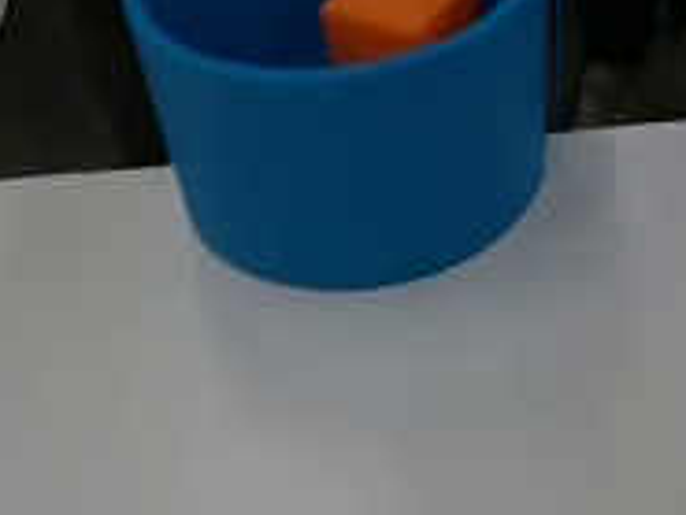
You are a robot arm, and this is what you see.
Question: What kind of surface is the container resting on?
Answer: It is resting on a plain, pale white or light grey surface.

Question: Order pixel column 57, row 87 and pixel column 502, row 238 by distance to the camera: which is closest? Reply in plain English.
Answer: Pixel column 502, row 238.

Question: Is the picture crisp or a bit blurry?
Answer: A bit blurry

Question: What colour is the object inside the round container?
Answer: Orange

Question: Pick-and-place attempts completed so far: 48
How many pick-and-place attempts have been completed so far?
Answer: 48 attempts

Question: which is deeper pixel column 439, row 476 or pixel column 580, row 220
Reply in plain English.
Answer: Probably pixel column 580, row 220.

